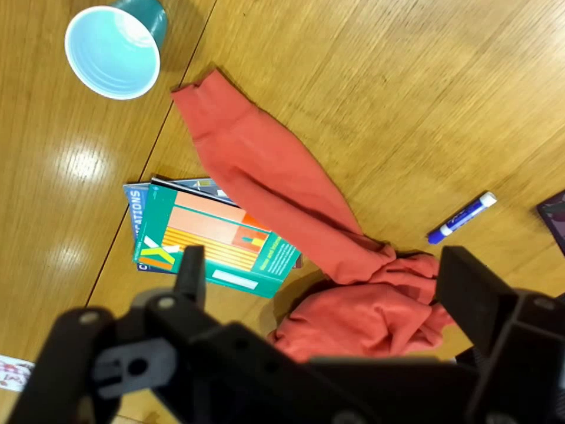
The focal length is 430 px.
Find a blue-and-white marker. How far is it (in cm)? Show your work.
Pixel: (462, 218)
Edge pixels: (428, 241), (493, 195)
Size in pixels = √((493 − 428)² + (241 − 195)²) = 80 px
Real size ≈ 12.2 cm
Depth = focal length × real size / size in pixels = 430 × 12.2 / 80 = 65.6 cm
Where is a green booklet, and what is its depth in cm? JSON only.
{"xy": [213, 242], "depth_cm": 75.1}
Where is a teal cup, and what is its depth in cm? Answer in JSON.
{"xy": [116, 52], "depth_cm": 47.8}
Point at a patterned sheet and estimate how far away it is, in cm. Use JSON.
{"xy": [4, 373], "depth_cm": 118.0}
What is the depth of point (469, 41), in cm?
51.2
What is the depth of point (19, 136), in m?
0.654
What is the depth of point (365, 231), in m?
0.735
